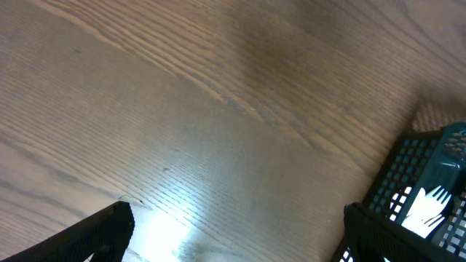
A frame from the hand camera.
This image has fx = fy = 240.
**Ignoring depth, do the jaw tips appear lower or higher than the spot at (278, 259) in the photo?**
In the photo, the jaw tips appear higher than the spot at (278, 259).

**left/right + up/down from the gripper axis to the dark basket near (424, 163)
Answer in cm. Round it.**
Shift 21 centimetres right and 8 centimetres down.

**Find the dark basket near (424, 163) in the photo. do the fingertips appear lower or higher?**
In the photo, the fingertips appear lower than the dark basket near (424, 163).

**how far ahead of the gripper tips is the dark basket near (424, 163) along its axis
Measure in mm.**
It's 151 millimetres.

